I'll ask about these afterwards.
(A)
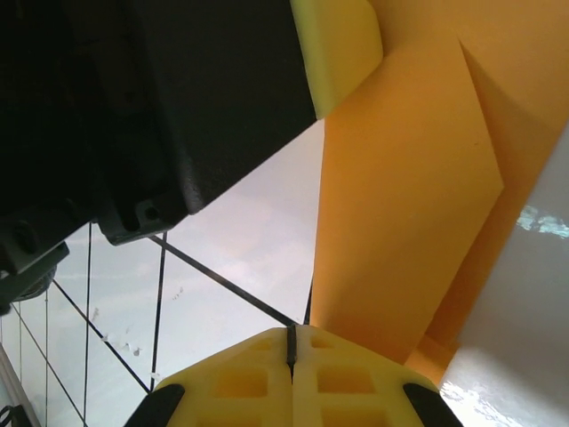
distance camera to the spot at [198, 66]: 2.6 inches.
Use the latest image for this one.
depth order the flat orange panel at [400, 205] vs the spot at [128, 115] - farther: The flat orange panel at [400, 205].
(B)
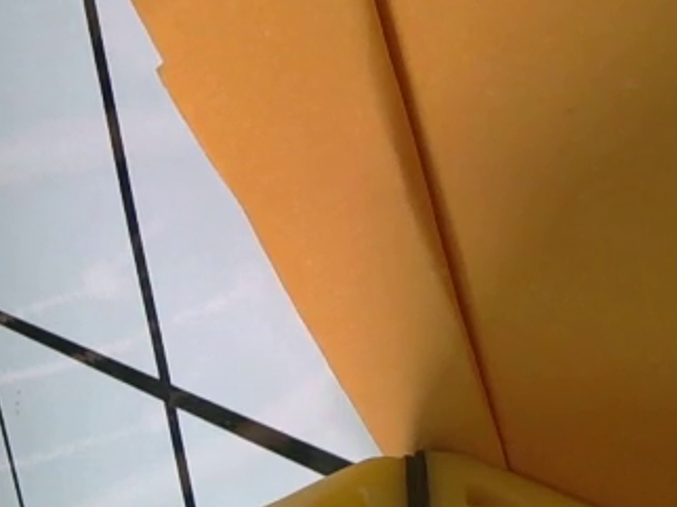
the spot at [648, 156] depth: 2.5 inches.
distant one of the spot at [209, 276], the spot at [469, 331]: The spot at [209, 276].
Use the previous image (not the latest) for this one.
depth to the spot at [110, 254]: 9.4 inches.
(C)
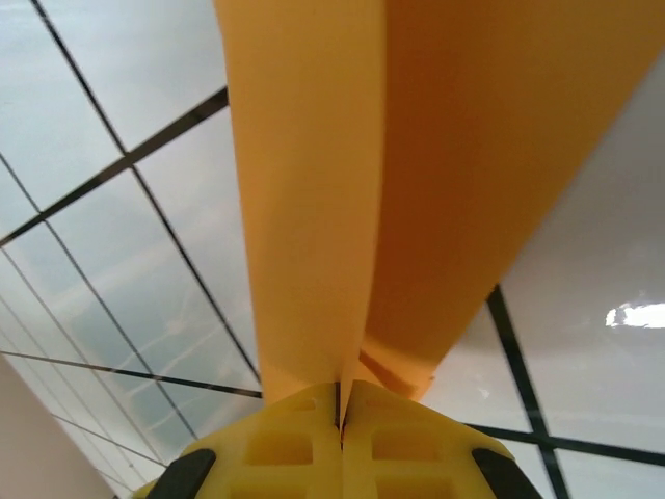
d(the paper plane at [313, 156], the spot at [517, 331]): 2.2 inches.
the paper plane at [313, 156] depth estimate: 3.3 inches.
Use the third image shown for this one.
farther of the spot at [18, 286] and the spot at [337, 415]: The spot at [18, 286].
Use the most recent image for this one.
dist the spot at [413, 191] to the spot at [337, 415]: 1.7 inches.
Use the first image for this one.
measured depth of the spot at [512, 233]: 3.4 inches.
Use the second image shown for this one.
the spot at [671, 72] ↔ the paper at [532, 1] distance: 0.5 inches.
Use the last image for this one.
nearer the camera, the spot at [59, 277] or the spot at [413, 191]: The spot at [413, 191].
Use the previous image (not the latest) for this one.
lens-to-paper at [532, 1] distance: 2.6 inches.
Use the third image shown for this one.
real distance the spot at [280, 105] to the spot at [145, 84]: 1.9 inches.
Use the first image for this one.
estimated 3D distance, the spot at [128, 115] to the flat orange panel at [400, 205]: 3.0 inches.
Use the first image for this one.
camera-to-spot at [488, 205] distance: 3.5 inches.
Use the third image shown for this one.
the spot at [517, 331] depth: 3.3 inches.
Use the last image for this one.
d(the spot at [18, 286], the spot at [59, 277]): 3.6 inches.
